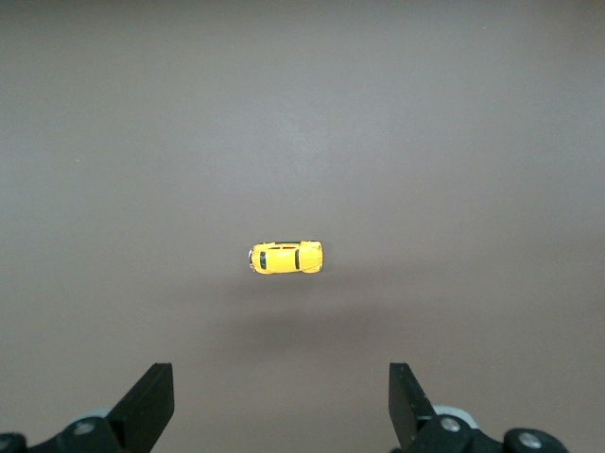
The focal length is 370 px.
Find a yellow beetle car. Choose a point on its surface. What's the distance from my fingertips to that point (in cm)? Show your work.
Where the fingertips would meet: pixel (282, 368), depth ≈ 16.4 cm
Yellow beetle car: pixel (303, 255), depth ≈ 53.1 cm
Ahead = object depth - fingertip depth = 53.1 - 16.4 = 36.7 cm
Right of the fingertips ≈ 0.8 cm
Down from the fingertips ≈ -2.7 cm
Straight-line distance = √(ahead² + right² + down²) = √(36.7² + 0.8² + (-2.7)²) = 36.8 cm
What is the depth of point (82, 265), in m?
0.56
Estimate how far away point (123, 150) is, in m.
0.54
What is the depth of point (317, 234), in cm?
55.4
